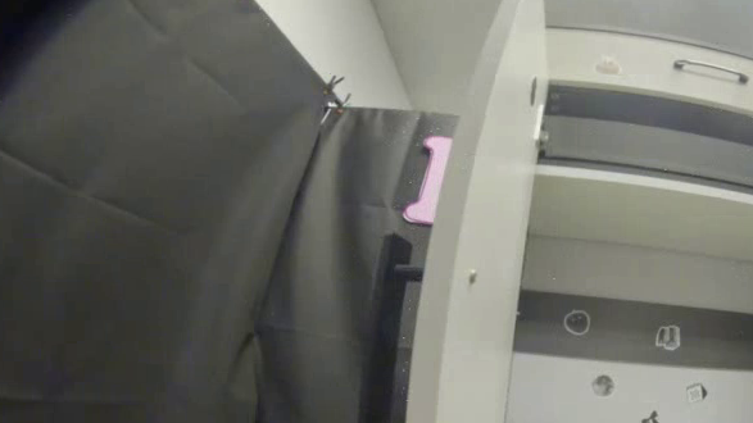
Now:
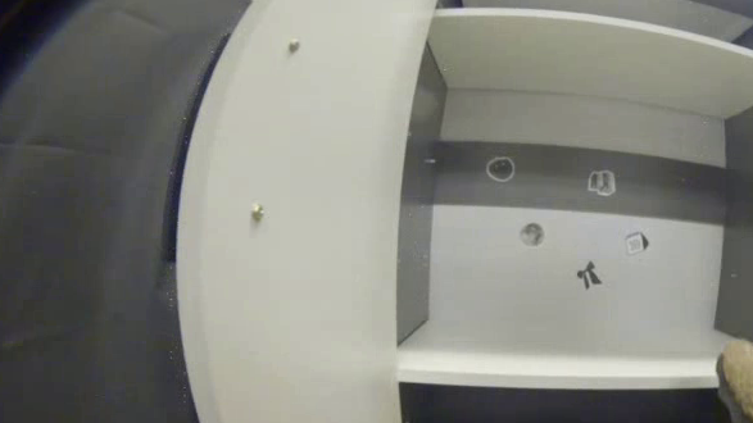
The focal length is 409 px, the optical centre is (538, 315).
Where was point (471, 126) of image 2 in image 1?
[553, 278]
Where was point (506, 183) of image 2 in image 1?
[581, 337]
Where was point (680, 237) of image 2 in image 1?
[735, 386]
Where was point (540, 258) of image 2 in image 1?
[609, 408]
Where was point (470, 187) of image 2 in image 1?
[549, 340]
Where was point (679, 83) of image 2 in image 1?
[742, 241]
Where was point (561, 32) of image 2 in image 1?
[645, 199]
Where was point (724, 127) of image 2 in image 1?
out of view
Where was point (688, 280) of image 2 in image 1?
out of view
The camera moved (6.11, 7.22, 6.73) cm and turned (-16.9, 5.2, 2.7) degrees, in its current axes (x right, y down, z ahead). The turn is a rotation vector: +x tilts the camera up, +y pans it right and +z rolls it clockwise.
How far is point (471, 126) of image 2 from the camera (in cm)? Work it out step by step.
Match in image 1: (553, 278)
Lens distortion: too large to triangulate
Depth by eye ≈ 61.4 cm
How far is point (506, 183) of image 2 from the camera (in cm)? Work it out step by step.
Match in image 1: (581, 337)
Lens distortion: too large to triangulate
Depth by eye ≈ 63.9 cm
